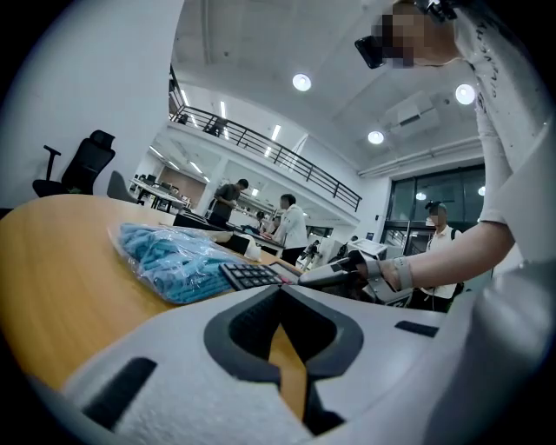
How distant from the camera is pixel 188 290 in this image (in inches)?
5.70

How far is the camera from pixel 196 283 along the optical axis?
0.158m

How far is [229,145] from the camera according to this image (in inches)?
122.60

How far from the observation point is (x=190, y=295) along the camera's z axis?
14.7 cm

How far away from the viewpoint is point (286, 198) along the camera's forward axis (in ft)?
6.452
